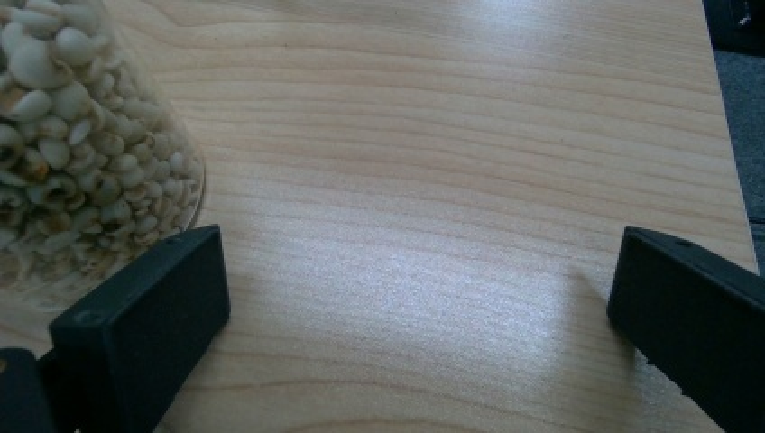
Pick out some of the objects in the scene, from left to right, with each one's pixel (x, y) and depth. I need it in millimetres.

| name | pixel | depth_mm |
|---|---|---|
| white seed | [31, 64] | 62 |
| white seed | [38, 24] | 64 |
| white seed | [55, 152] | 67 |
| white seed | [55, 222] | 73 |
| white seed | [62, 240] | 76 |
| white seed | [71, 101] | 67 |
| white seed | [74, 47] | 67 |
| white seed | [80, 130] | 69 |
| clear jar | [98, 168] | 75 |
| white seed | [107, 143] | 75 |
| white seed | [109, 188] | 79 |
| white seed | [116, 211] | 83 |
| white seed | [125, 161] | 81 |
| white seed | [134, 177] | 84 |
| white seed | [161, 174] | 92 |

